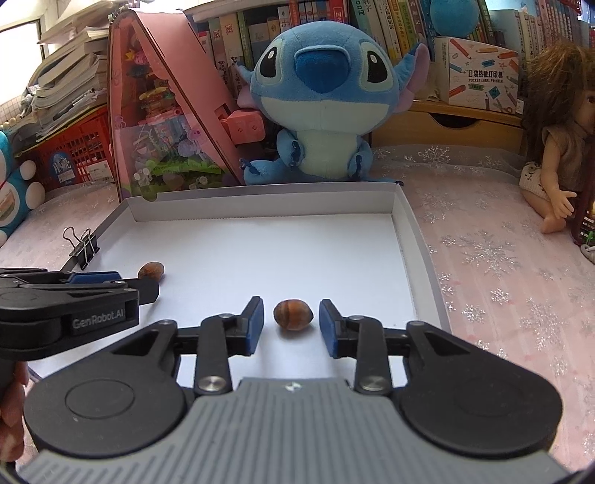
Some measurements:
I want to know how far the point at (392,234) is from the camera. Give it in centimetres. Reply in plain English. The camera sees the point at (392,234) at a depth of 22.9 centimetres.
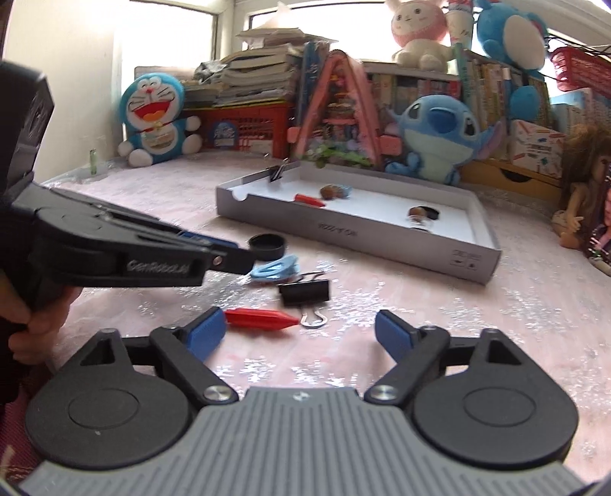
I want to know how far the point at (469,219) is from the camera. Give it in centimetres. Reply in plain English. The camera sees the point at (469,219) at a depth of 35.6 centimetres.
